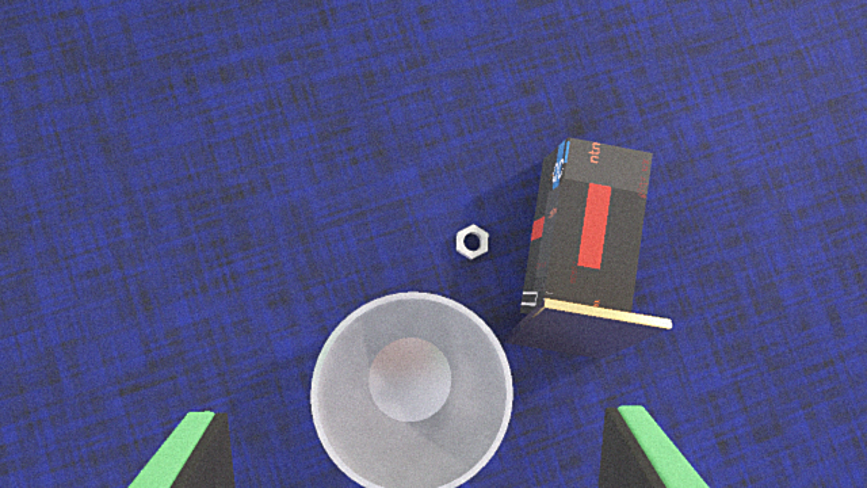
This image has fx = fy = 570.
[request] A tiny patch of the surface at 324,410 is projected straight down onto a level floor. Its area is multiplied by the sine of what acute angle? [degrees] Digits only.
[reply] 13
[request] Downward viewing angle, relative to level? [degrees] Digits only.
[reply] 84
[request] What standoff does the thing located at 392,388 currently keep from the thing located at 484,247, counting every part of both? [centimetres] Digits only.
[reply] 4
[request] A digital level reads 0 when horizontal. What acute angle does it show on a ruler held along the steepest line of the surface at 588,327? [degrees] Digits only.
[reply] 74
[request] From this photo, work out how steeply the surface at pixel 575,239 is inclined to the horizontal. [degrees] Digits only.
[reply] 0
